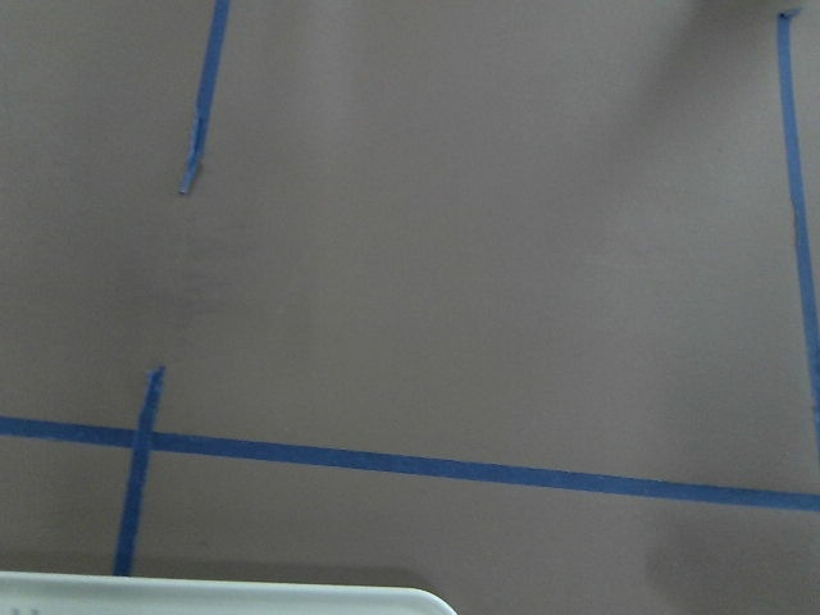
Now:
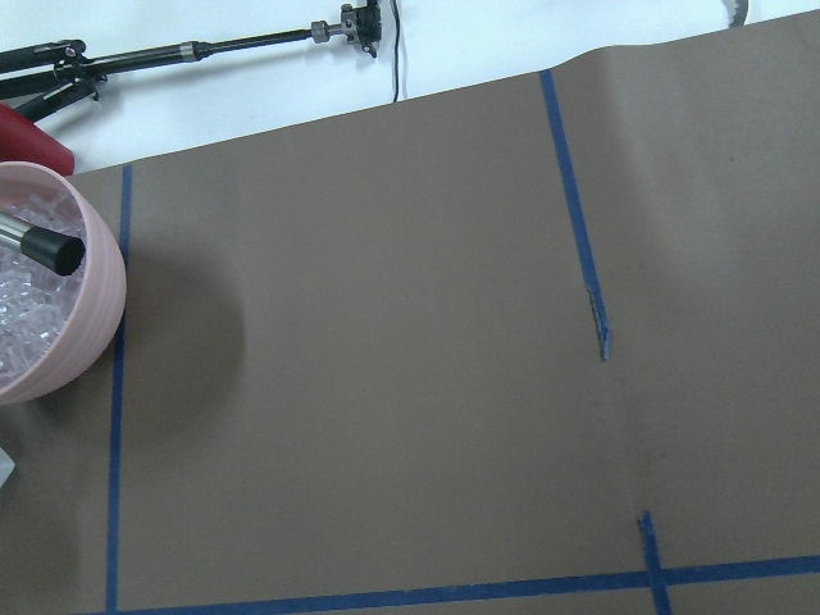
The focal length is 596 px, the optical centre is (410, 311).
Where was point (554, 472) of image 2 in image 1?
[74, 302]
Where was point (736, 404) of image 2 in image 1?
[302, 275]
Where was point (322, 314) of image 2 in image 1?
out of view
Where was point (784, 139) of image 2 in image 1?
[460, 24]
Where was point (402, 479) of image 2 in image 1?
out of view
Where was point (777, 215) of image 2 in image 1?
[420, 97]
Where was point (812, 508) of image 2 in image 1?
[337, 398]
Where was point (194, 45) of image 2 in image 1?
out of view
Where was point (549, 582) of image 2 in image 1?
[18, 422]
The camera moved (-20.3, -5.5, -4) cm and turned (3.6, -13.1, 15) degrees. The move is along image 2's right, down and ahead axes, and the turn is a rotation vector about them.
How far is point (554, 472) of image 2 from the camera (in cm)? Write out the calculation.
Same point in image 1: (74, 302)
Lens distortion: small
Without the rotation = (74, 302) rotated by (-3.6, 13.1, -15) degrees = (246, 401)
Disparity in x = 246 - 554 = -308 px
Pixels from centre = 246 - 410 = -164 px
Depth = (focal length * move right - pixels from centre * move ahead) / disparity = (596 * (-20.3) - (-164) * (-4)) / (-308) = (-12098.8 - 656) / (-308) = -12754.8 / (-308) = 41.4 cm
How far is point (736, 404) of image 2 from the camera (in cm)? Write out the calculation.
Same point in image 1: (302, 275)
Lens distortion: small
Without the rotation = (302, 275) rotated by (-3.6, 13.1, -15) degrees = (437, 324)
Disparity in x = 437 - 736 = -299 px
Pixels from centre = 437 - 410 = 27 px
Depth = (focal length * move right - pixels from centre * move ahead) / disparity = (596 * (-20.3) - 27 * (-4)) / (-299) = (-12098.8 - (-108)) / (-299) = -11990.8 / (-299) = 40.1 cm
